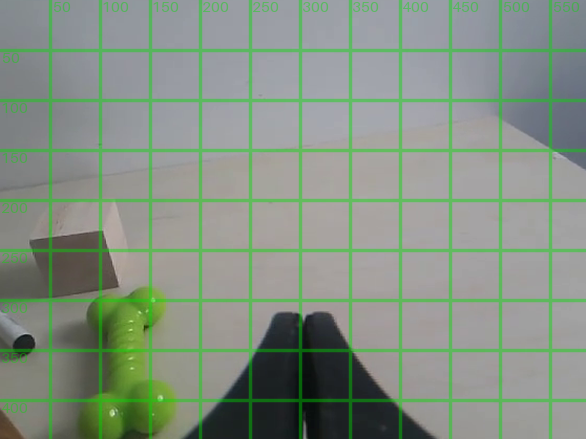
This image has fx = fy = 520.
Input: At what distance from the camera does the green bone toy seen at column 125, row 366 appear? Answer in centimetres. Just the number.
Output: 33.8
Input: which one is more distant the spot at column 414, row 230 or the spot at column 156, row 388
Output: spot at column 414, row 230
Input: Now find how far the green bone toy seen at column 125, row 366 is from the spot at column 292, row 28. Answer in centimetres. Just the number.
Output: 44.9
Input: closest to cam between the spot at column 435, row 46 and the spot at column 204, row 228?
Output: spot at column 204, row 228
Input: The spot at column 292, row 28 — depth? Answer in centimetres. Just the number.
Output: 62.5
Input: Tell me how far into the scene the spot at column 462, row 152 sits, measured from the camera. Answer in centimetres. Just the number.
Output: 64.8
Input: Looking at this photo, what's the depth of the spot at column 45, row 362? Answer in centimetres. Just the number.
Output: 38.7
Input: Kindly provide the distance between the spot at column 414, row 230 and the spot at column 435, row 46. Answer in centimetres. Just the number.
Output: 30.1
